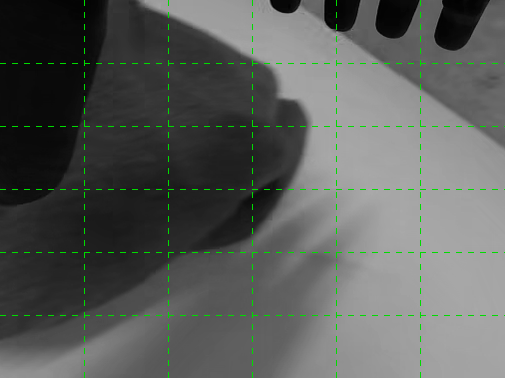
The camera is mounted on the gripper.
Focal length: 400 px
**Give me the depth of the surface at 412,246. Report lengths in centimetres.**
30.8

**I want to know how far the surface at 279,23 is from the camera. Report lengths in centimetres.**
61.2

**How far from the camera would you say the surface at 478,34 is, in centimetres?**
58.5

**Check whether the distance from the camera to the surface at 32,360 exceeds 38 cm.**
No

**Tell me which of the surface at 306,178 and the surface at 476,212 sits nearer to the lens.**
surface at 306,178

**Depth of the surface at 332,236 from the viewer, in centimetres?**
27.9

